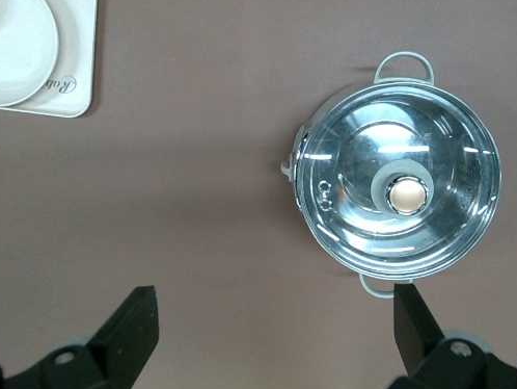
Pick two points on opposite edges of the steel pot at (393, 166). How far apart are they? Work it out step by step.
True size ~ 23.8 cm
Edge pixels: (321, 245), (470, 109)
Apparent size = sqrt((470 - 321)**2 + (245 - 109)**2) = 202 px
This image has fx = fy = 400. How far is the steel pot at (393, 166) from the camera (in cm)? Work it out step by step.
Depth = focal length * true size / apparent size = 400 * 23.8 / 202 = 47.1 cm
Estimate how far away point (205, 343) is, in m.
0.642
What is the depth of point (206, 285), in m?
0.631
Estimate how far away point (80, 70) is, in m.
0.598
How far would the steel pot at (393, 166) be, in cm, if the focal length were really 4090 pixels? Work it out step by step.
Depth = focal length * true size / apparent size = 4090 * 23.8 / 202 = 481.9 cm
